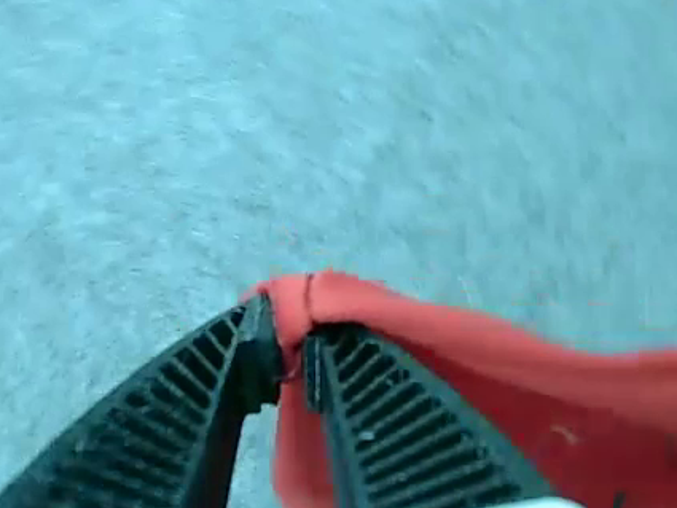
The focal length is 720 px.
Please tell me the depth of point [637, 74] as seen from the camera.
Maybe 42.1 centimetres.
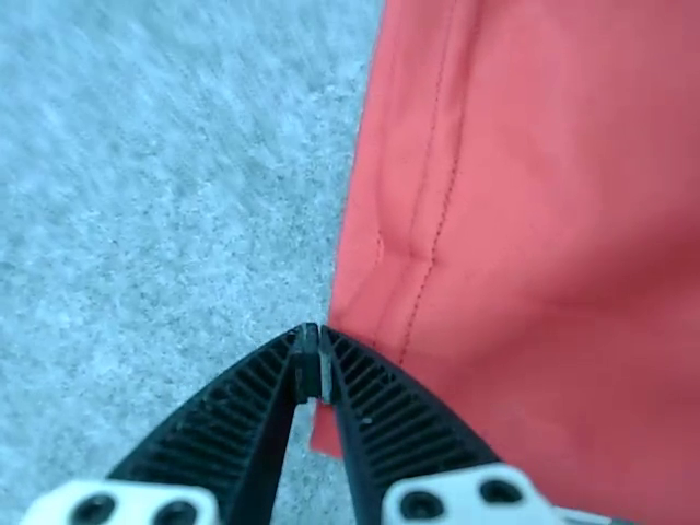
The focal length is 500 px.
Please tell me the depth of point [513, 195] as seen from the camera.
Maybe 13.1 centimetres.
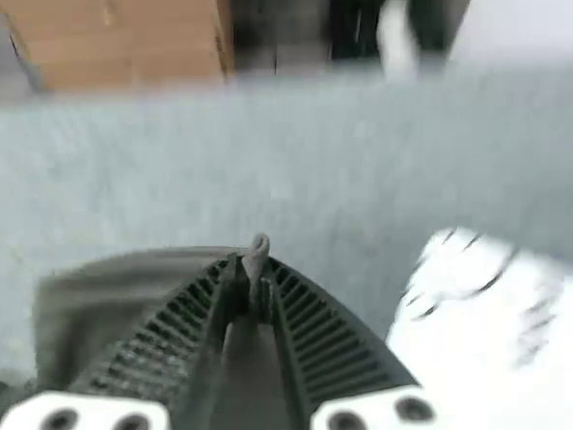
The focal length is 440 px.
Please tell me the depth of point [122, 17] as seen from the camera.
Maybe 96.9 centimetres.
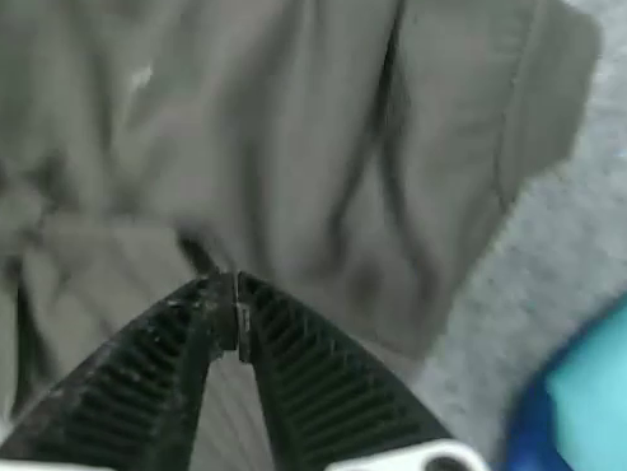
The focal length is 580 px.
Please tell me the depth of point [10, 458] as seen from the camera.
Maybe 7.8 centimetres.
